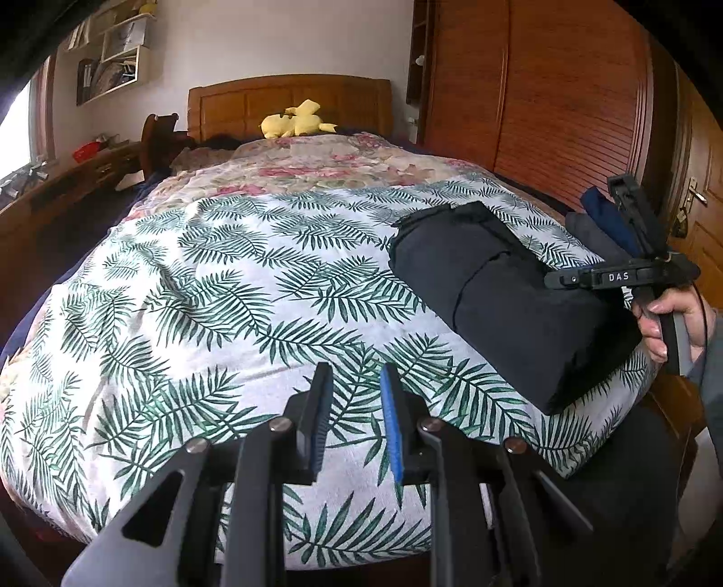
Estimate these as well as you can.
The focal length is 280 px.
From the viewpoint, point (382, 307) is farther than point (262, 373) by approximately 96 mm.
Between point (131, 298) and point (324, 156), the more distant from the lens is point (324, 156).
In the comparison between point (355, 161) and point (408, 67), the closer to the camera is point (355, 161).
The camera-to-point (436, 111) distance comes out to 1389 mm.
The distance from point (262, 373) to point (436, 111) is 1788 mm.
